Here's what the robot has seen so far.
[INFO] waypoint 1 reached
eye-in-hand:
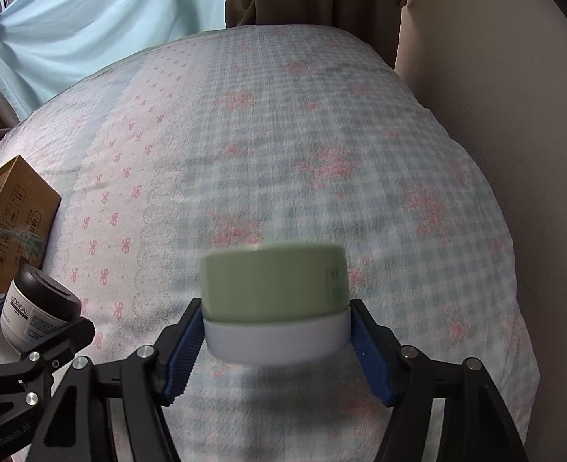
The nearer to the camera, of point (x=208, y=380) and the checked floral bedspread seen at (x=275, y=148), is point (x=208, y=380).
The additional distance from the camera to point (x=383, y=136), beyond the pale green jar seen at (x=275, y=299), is 15.3 centimetres.
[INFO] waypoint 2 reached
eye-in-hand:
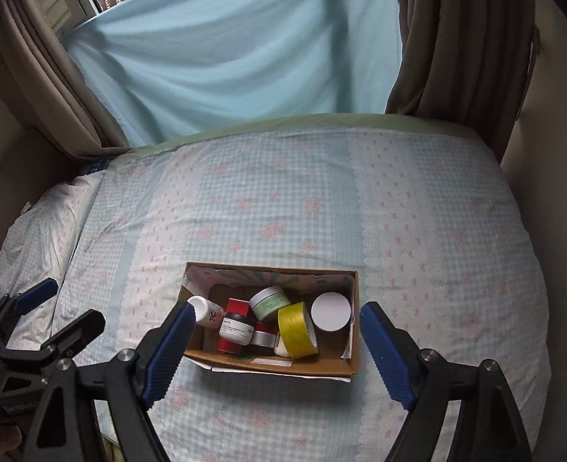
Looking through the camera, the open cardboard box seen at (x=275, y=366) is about 34.0 centimetres away.
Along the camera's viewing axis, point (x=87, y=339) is 10.3 centimetres out.
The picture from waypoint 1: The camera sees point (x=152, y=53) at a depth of 41.1 centimetres.
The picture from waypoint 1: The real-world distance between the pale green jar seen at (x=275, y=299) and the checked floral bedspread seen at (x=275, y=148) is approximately 18.1 centimetres.
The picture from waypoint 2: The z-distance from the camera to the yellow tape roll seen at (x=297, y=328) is 35.4 centimetres.
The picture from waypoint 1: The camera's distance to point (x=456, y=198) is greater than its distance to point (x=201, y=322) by 10.3 centimetres.
